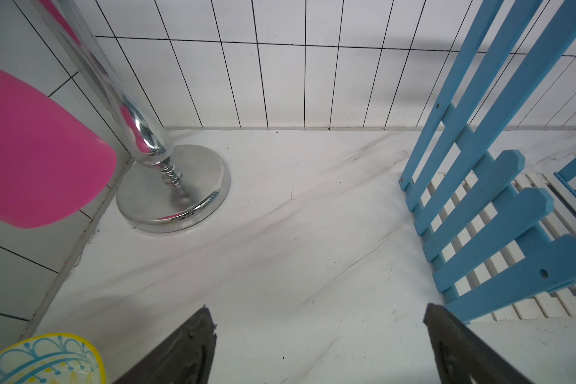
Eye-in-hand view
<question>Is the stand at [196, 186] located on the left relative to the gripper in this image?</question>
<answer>Yep.</answer>
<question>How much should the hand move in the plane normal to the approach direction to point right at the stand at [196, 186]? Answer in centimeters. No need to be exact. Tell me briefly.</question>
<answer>You'd move 17 centimeters left and 4 centimeters down.</answer>
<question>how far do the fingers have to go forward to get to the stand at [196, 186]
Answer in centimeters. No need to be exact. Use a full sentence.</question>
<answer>Depth-wise, along the approach, the stand at [196, 186] lies in front of the fingers by 22 centimeters.</answer>
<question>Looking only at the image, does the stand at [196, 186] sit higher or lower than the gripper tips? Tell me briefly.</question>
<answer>In the image, the stand at [196, 186] appears higher than the gripper tips.</answer>
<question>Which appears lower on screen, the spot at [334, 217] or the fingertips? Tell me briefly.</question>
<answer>The fingertips are lower in the frame.</answer>
